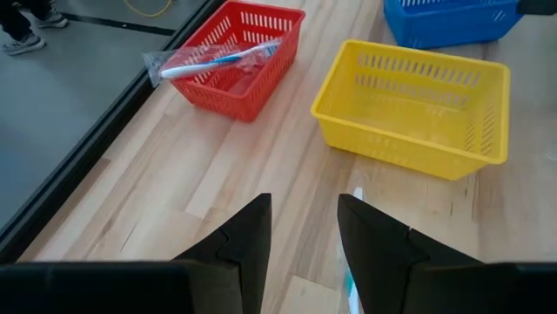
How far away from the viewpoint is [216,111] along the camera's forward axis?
332 millimetres

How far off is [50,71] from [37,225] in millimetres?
2156

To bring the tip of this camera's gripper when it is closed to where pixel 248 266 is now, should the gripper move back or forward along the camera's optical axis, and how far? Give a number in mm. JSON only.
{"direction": "back", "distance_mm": 41}

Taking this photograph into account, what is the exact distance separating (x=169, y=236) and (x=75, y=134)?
5.372ft

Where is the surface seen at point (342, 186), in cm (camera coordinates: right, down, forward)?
(5.9, 2.5, 26.8)

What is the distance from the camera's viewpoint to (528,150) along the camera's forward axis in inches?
10.49

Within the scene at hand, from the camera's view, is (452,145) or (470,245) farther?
(452,145)

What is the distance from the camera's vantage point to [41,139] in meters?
1.531

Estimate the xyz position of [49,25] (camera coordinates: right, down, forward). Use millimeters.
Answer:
(-1790, -1033, 2157)

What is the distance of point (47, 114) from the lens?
163.5 centimetres

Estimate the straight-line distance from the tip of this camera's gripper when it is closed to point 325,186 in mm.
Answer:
164

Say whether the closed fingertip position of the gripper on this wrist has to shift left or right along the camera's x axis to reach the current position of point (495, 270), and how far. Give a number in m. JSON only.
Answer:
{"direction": "right", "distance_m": 0.019}

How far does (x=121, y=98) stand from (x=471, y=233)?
39.6 centimetres

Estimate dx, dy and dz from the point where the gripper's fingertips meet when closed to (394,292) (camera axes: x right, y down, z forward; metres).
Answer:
(0.016, 0.012, -0.045)

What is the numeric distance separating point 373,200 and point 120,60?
207.5 centimetres

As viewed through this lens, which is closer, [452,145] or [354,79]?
[452,145]

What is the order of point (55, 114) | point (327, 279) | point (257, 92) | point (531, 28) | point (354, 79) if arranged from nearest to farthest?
point (327, 279) → point (257, 92) → point (354, 79) → point (531, 28) → point (55, 114)

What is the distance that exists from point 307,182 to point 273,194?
3.5 cm

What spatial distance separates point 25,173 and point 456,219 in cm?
186.5

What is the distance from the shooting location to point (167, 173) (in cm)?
29.8

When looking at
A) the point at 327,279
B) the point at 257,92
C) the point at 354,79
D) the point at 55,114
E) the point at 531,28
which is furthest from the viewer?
the point at 55,114

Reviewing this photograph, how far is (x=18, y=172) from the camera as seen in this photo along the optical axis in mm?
1425

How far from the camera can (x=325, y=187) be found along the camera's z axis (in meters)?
0.269

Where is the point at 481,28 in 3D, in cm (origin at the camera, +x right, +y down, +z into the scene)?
(23.6, -15.4, 32.7)

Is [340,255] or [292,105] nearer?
[340,255]

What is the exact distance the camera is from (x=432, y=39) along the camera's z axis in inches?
13.33

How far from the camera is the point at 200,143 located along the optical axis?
315 millimetres
